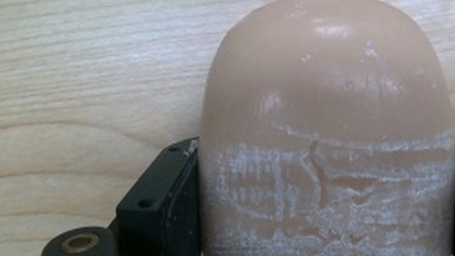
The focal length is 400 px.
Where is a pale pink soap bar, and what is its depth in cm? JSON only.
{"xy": [329, 160], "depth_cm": 6.7}
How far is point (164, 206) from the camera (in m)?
0.07
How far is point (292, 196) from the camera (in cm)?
6.9
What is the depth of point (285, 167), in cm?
6.8
